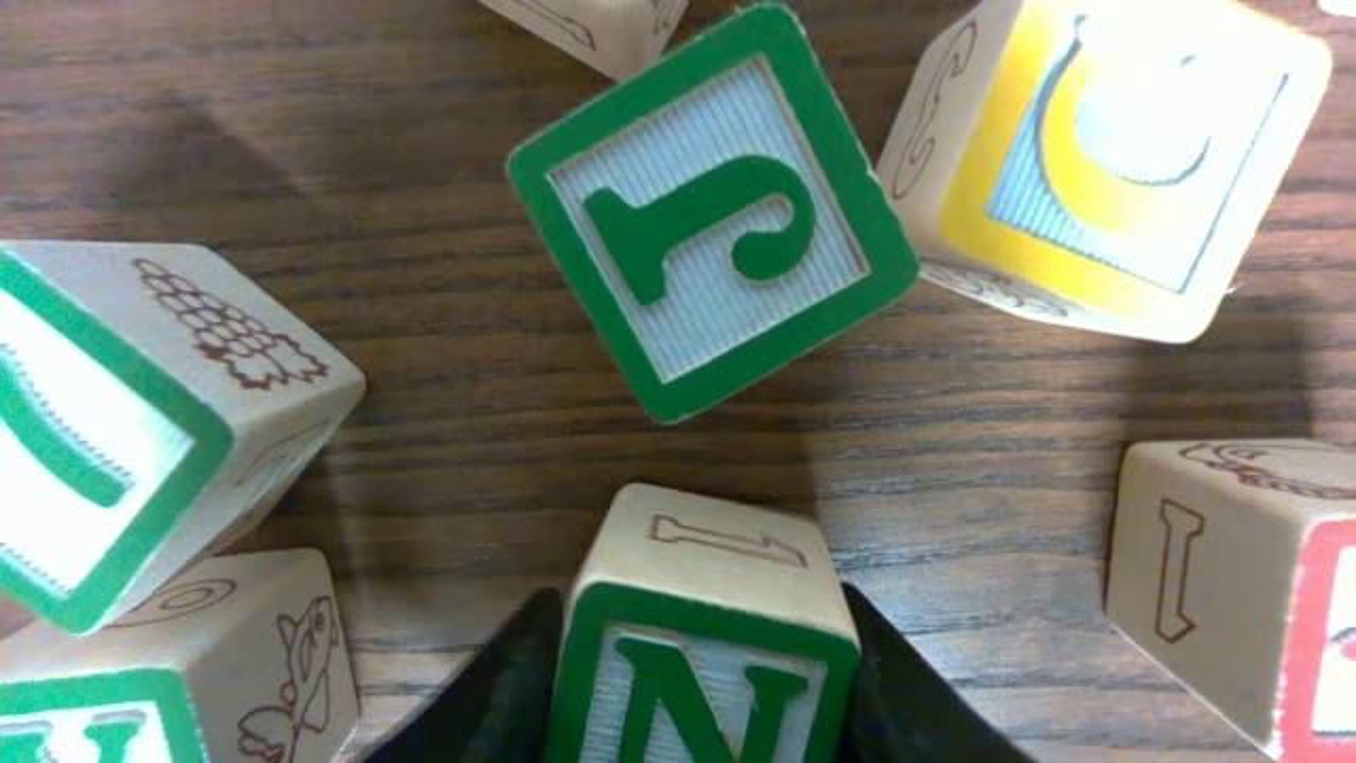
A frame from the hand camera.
width of the cube seen at <704, 193>?
A. 6.4cm
B. 13.9cm
C. 29.9cm
D. 3.0cm
D

How far is the cube seen at <704, 193> from the white-sided block seen at <208, 679>?
A. 7.4cm
B. 1.6cm
C. 0.8cm
D. 3.5cm
A

What's the camera's distance to the white-sided block seen at <208, 679>?
A. 5.0cm
B. 7.5cm
C. 3.4cm
B

